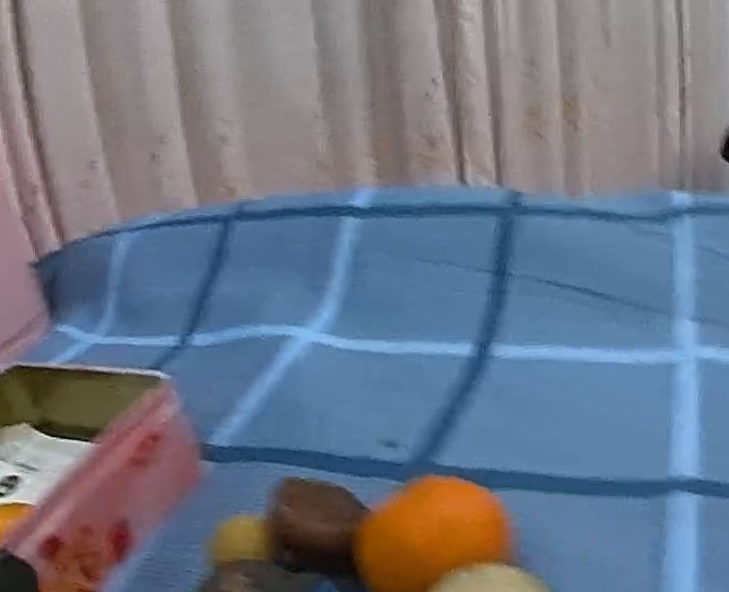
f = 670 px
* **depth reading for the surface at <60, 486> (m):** 0.22
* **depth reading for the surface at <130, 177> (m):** 1.17
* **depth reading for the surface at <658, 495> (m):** 0.21
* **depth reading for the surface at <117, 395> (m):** 0.31
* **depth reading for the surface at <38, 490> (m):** 0.30
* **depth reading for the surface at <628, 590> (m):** 0.18
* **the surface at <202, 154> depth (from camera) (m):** 1.24
